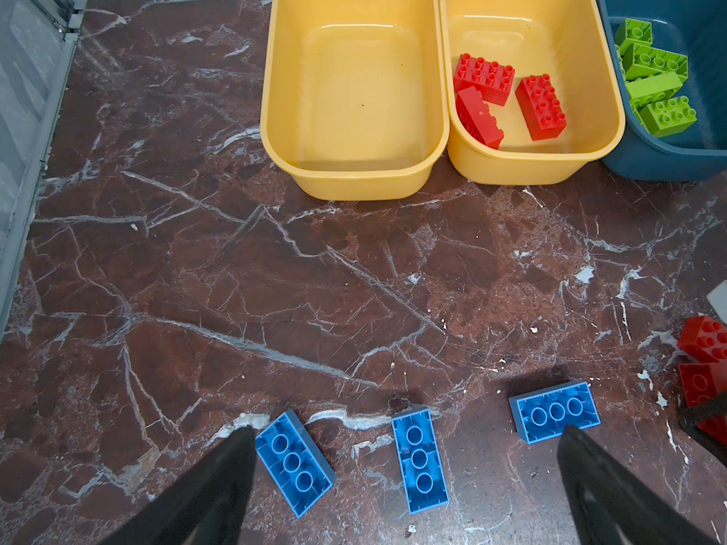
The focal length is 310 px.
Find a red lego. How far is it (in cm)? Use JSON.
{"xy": [536, 95], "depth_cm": 33.1}
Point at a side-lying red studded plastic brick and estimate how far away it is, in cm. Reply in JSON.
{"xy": [473, 112], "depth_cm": 31.1}
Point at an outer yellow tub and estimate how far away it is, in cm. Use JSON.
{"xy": [355, 123], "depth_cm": 33.8}
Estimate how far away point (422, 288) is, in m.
0.299
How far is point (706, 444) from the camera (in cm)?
25.0
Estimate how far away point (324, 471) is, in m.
0.237
